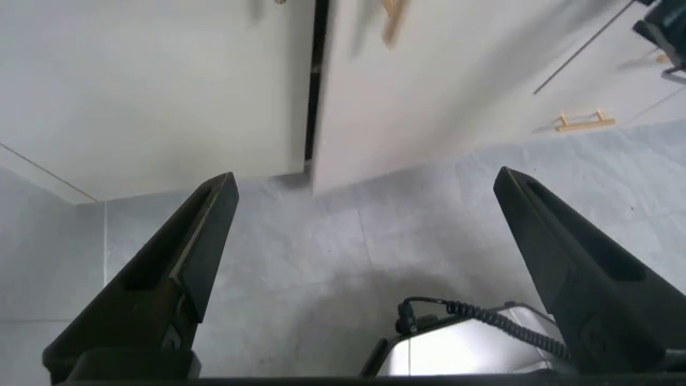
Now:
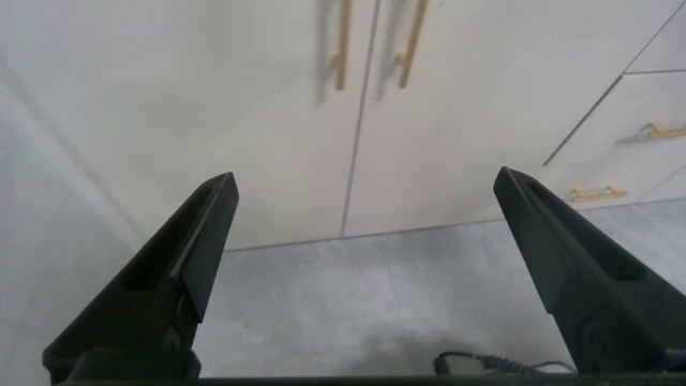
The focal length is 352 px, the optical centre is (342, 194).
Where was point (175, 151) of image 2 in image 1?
[67, 87]
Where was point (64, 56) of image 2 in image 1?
out of view
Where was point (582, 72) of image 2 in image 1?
out of view
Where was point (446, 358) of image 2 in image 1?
[411, 303]
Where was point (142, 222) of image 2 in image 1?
[57, 168]
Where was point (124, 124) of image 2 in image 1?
out of view
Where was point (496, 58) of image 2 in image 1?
out of view
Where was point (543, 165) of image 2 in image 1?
[533, 94]
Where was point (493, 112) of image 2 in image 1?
[483, 31]
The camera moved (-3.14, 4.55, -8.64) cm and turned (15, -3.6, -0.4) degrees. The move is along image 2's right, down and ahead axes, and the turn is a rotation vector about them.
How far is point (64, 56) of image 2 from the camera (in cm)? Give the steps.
In image 1: out of view, so can't triangulate
Estimated depth: about 34.7 cm
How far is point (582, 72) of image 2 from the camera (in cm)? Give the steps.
In image 1: out of view, so can't triangulate
Estimated depth: about 51.5 cm
